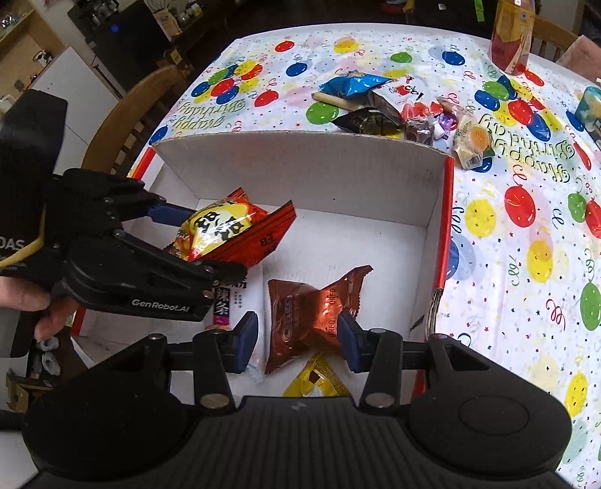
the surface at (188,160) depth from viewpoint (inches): 10.5
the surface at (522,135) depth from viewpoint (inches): 10.2
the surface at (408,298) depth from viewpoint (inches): 9.3
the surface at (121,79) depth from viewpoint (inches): 66.7
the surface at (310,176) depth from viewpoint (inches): 9.5
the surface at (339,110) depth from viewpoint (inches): 13.5
